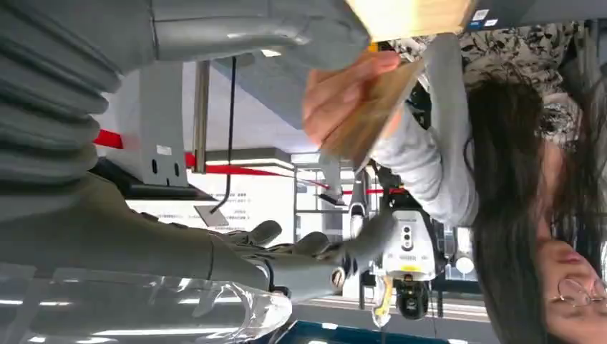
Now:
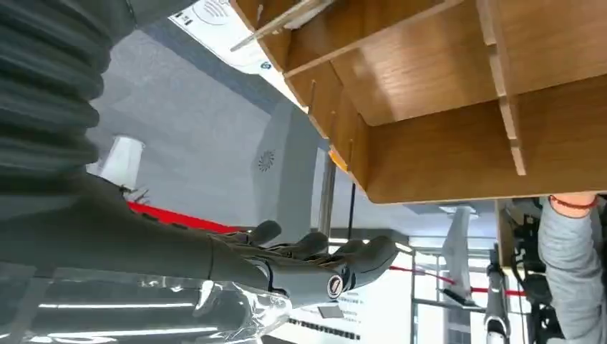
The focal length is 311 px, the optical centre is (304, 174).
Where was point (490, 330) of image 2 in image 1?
[353, 213]
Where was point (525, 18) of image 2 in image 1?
out of view
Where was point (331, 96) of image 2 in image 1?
out of view
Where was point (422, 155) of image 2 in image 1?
out of view
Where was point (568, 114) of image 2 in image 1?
out of view
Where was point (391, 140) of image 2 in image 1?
out of view
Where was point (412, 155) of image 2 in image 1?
out of view
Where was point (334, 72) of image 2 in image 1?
out of view
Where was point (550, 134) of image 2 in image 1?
out of view
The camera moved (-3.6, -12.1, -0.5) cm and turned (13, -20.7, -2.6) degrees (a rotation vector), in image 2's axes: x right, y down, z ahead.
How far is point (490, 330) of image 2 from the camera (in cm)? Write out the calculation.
Match in image 1: (353, 213)
Lens distortion: small
Corrected for the turn = (353, 213) rotated by (-13, 20.7, 2.6) degrees = (485, 306)
Shift in y = 306 - 330 = -24 px
Pixels from centre = 306 - 174 = 132 px
Depth = (focal length × move down - pixels from centre × move ahead) / shift = (311 × (-12.1) - 132 × (-0.5)) / (-24) = (-3763.1 - (-66)) / (-24) = -3697.1 / (-24) = 154.0 cm
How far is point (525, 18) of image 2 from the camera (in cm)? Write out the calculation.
Match in image 1: out of view, so can't triangulate
Estimated depth ≈ 14.9 cm
